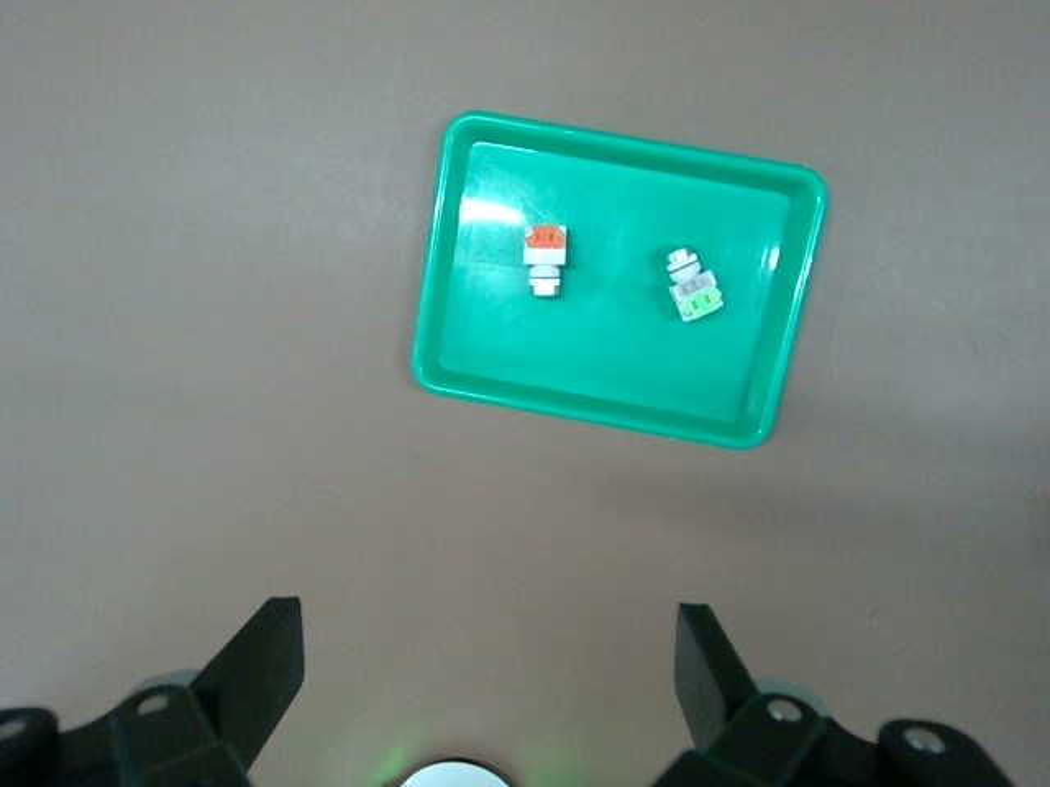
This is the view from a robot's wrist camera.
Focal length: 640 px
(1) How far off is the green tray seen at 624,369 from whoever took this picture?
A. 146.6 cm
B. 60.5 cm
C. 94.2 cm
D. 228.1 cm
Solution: B
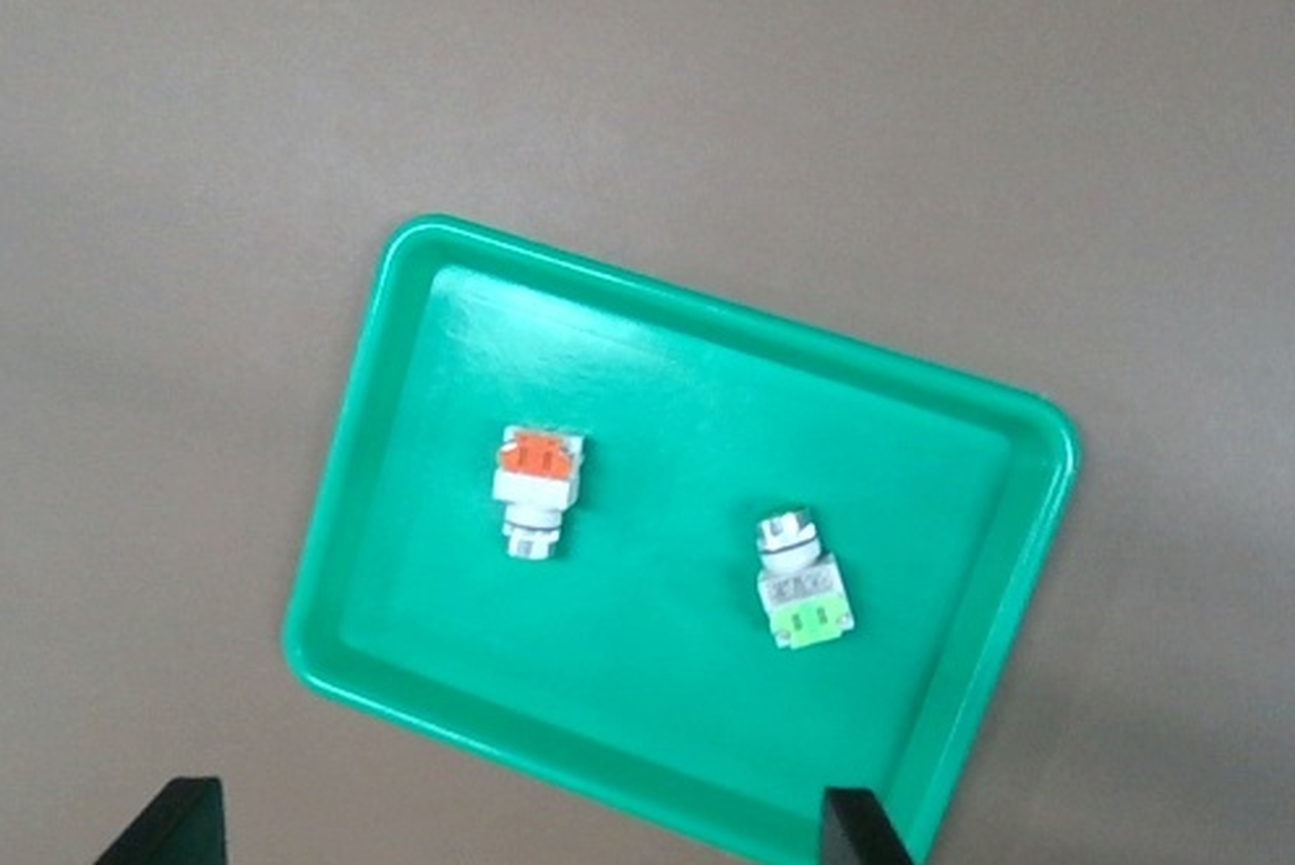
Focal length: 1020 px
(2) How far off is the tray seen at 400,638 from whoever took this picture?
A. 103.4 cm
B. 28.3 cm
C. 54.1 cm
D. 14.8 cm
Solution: C
